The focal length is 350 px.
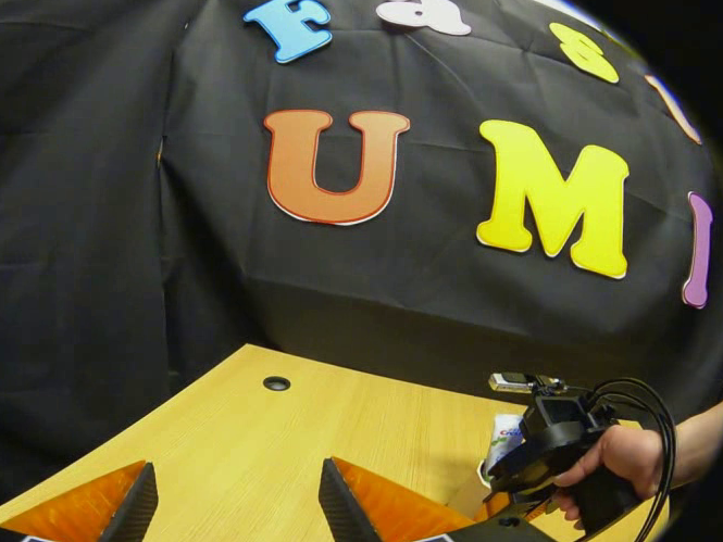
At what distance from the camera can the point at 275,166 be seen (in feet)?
2.241

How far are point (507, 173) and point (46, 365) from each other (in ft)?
3.218

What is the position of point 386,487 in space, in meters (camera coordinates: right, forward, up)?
(0.017, 0.110, -0.092)

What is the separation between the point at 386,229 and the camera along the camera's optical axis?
26.18 inches

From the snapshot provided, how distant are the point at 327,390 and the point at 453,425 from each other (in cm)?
23.5

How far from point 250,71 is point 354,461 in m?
0.903

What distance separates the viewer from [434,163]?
64.4 centimetres

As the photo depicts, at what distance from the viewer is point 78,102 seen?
1.387ft

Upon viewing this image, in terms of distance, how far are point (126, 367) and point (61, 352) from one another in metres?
0.170

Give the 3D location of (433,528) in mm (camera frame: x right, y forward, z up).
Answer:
(32, 80, -88)

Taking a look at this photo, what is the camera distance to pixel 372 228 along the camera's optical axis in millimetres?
668

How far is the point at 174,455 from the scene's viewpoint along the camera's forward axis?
304 mm

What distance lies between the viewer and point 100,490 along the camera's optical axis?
2.84 inches

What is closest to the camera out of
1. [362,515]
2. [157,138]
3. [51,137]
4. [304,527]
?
[362,515]

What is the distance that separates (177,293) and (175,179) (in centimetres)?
30.3

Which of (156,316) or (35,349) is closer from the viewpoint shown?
(35,349)

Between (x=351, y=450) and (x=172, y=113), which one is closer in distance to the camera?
(x=351, y=450)

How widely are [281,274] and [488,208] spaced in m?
0.448

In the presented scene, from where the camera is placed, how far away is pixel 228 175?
0.676 m

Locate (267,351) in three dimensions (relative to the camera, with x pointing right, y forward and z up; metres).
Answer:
(-0.191, 0.674, -0.189)

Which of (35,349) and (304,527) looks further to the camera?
(35,349)

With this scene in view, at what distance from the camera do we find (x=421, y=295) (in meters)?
0.659

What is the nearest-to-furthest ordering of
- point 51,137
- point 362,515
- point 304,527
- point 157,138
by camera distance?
1. point 362,515
2. point 304,527
3. point 51,137
4. point 157,138
